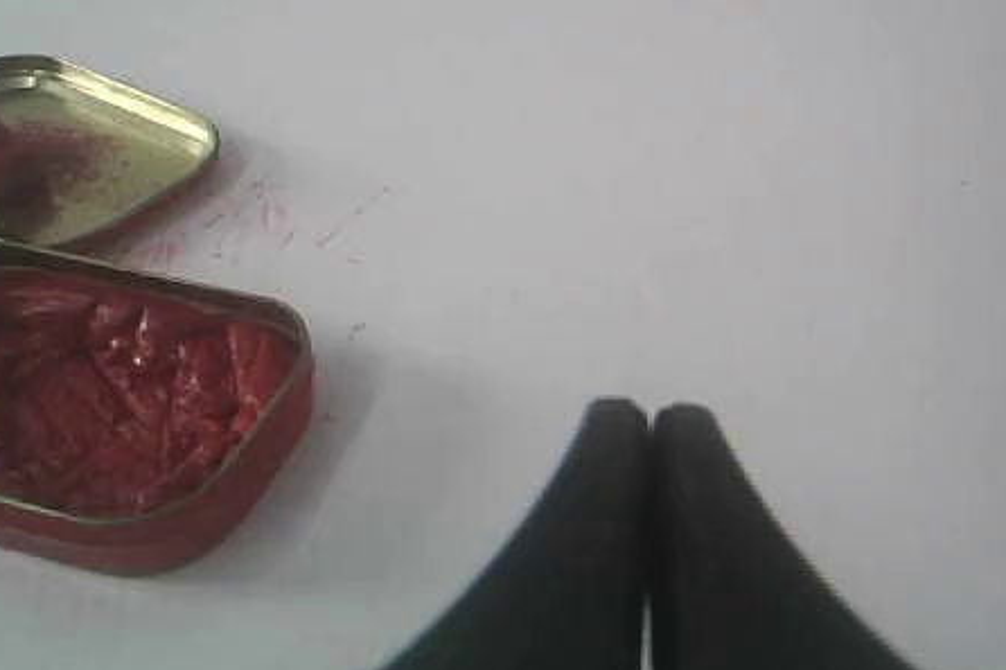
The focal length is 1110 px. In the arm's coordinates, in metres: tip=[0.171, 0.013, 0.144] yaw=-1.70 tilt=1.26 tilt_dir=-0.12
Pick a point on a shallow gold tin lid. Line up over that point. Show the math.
Shallow gold tin lid: at (116, 147)
Where the gripper would land: below the image
Gap right in the image ≈ -0.212 m
Gap up in the image ≈ 0.278 m
Image right, in the arm's axes = (cos(yaw), sin(yaw)) = (cos(-1.70), sin(-1.70)) = (-0.129, -0.992)
Image up, in the arm's axes = (-sin(yaw), cos(yaw)) = (0.992, -0.129)
Move = gap right × image right + gap up × image up = -0.212 × (-0.129, -0.992) + 0.278 × (0.992, -0.129) = (0.303, 0.174) m
Target = tip + move = (0.171, 0.013) + (0.303, 0.174) = (0.474, 0.187) m
Length of the move = √(0.303² + 0.174²) = 0.349 m
Lined up before moving (within 0.02 m)? 0.349 ≥ 0.02, so no
